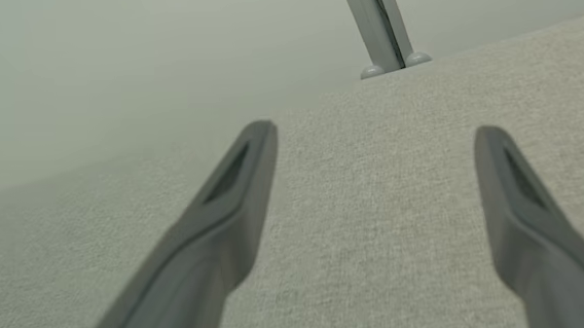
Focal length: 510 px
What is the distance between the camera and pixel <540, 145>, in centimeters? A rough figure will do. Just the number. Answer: 26
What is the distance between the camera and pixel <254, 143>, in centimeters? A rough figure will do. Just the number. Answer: 10
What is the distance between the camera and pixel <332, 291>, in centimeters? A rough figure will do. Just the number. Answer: 24
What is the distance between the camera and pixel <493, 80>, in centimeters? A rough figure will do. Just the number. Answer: 34
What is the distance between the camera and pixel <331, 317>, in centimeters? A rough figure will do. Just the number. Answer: 23
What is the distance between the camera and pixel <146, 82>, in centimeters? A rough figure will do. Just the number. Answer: 83
